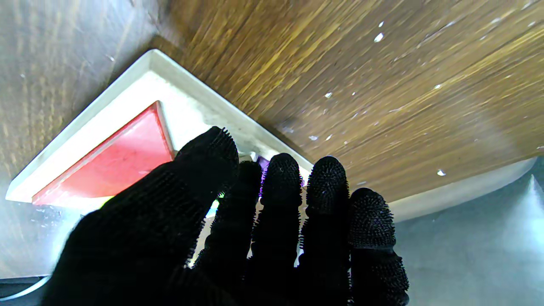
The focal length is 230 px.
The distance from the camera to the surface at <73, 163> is 13 centimetres.
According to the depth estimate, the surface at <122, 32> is 7 centimetres from the camera.
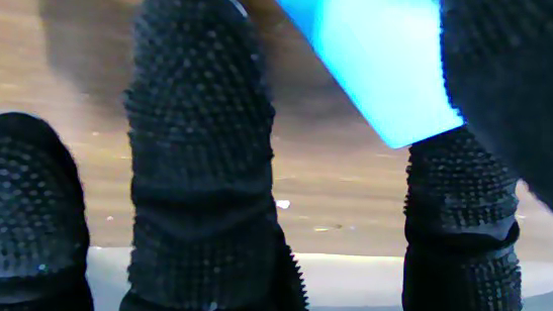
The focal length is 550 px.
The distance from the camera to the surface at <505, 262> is 13 centimetres.
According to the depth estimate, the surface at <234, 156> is 8 centimetres from the camera.
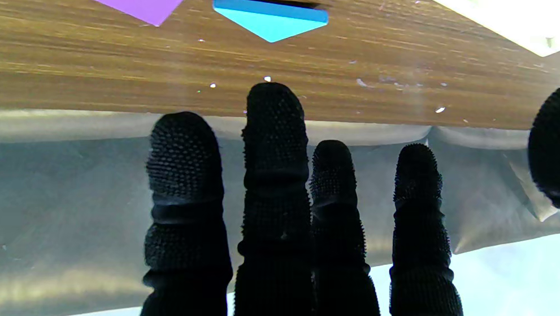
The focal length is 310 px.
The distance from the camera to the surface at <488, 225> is 51 centimetres.
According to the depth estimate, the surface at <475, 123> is 44 centimetres from the camera.
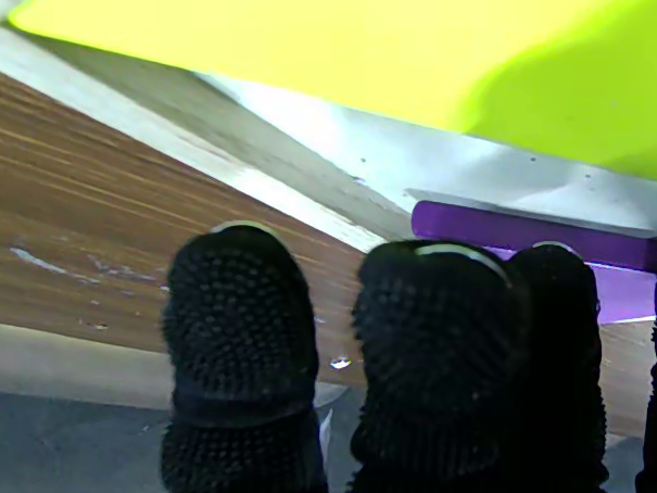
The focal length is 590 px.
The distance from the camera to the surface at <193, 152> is 11 centimetres.
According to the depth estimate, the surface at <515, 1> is 6 centimetres from the camera.
